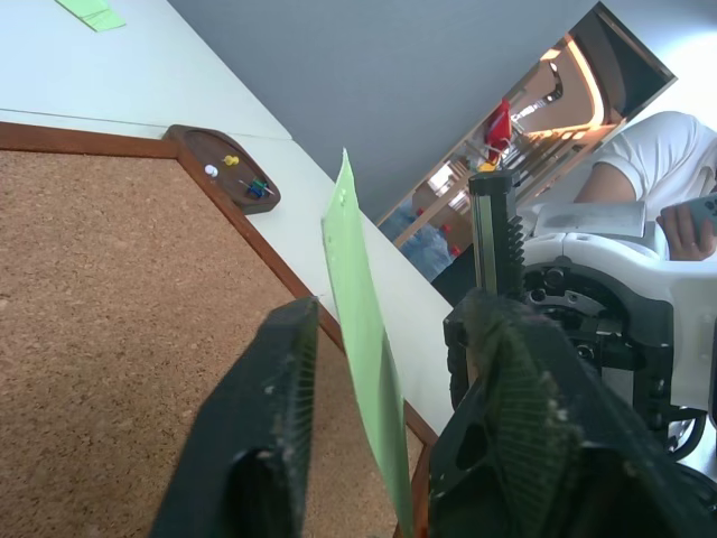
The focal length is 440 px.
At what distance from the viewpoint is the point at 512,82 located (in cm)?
76.8

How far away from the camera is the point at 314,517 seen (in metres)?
0.19

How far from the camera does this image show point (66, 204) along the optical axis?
207 mm

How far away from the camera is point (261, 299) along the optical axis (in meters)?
0.27

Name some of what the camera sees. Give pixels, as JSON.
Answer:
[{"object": "seated person", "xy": [638, 167]}, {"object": "note", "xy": [361, 325]}]

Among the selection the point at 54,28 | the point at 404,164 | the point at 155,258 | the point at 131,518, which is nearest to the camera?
the point at 131,518

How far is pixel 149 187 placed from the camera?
267 mm

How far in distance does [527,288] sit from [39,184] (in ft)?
0.72

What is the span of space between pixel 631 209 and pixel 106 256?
0.23 m

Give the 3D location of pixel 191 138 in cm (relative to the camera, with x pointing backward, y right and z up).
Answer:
(-37.2, -14.2, 11.4)

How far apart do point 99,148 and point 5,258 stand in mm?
113

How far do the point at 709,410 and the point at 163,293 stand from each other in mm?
215

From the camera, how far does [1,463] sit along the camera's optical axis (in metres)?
0.12

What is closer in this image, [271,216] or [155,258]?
[155,258]

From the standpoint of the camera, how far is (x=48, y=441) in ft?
0.45

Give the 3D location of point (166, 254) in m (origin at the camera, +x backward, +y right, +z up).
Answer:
(-0.236, -0.103, 0.009)

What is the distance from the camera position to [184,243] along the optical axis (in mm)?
254

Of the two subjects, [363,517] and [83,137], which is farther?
[83,137]
